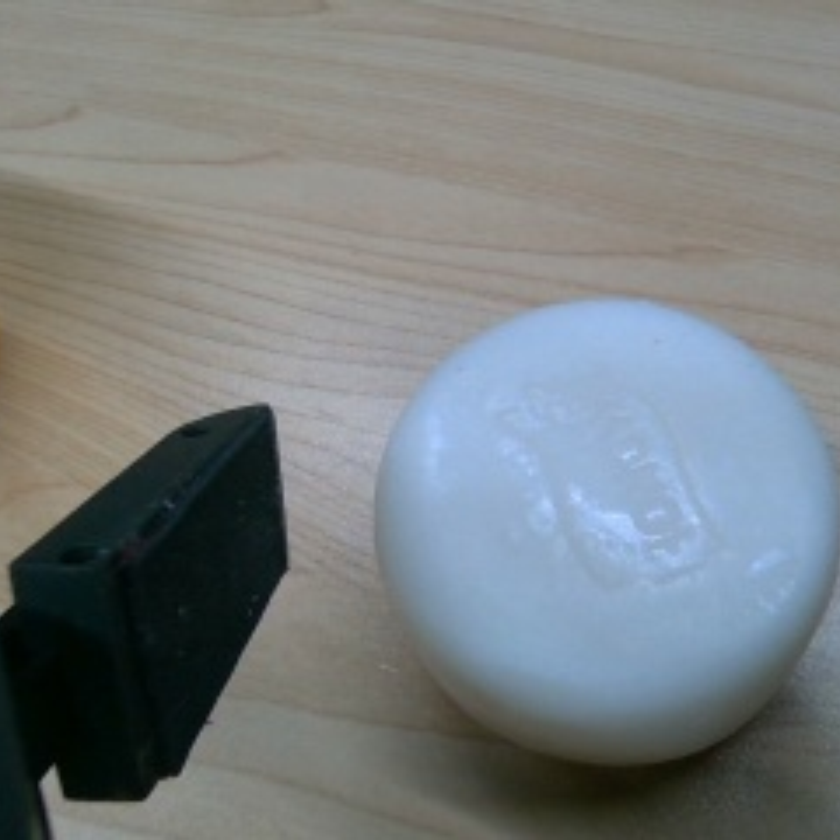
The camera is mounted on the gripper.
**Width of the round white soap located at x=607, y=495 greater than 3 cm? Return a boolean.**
true

